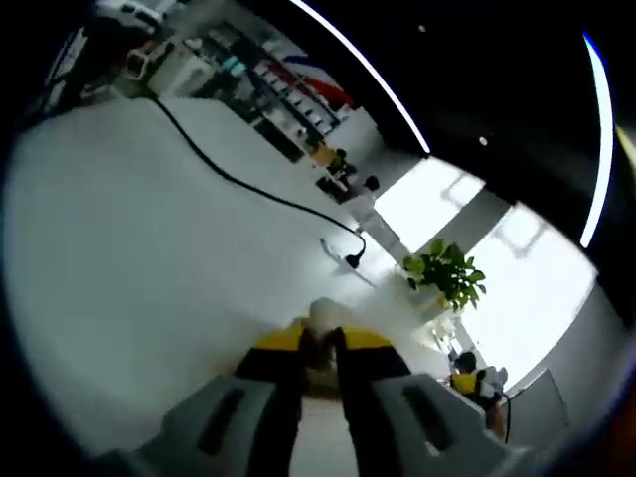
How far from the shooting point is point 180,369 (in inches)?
2.80

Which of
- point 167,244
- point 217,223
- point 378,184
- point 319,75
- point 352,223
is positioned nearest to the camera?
point 167,244

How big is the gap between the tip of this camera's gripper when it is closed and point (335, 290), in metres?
0.179

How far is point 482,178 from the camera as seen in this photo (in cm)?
260.8

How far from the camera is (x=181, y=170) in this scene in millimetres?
185

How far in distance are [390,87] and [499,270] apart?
3248mm

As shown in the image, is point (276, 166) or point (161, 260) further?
point (276, 166)

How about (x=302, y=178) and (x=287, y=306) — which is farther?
(x=302, y=178)

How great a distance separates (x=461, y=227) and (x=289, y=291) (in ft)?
10.261

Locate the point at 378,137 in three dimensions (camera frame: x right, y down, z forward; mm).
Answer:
(1441, -2594, 4946)

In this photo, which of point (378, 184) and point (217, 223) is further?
point (378, 184)

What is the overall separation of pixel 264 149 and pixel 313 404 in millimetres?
680

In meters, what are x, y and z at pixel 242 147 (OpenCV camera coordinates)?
(-0.192, -0.209, 0.436)

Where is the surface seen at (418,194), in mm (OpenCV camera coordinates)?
(1801, -781, 3593)

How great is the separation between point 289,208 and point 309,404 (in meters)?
0.344

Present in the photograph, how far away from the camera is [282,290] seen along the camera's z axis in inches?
7.88

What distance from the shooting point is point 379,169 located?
4.913 m

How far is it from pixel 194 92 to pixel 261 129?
1.573m

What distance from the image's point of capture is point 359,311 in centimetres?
31.1

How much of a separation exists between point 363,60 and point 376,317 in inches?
147.22

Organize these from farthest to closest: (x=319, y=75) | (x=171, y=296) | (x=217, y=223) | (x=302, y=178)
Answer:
(x=319, y=75), (x=302, y=178), (x=217, y=223), (x=171, y=296)

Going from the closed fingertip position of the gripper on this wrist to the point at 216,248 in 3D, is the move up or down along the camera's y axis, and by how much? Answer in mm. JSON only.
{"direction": "up", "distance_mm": 39}

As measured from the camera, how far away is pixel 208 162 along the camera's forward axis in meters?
0.245

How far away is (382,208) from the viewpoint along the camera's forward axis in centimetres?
410.1

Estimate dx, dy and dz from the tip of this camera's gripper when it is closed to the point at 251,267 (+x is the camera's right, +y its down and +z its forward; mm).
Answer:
(-65, -20, 62)

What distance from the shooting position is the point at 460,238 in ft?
8.167

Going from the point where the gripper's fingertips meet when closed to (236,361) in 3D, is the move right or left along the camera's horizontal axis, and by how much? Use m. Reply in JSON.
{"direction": "left", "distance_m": 0.052}
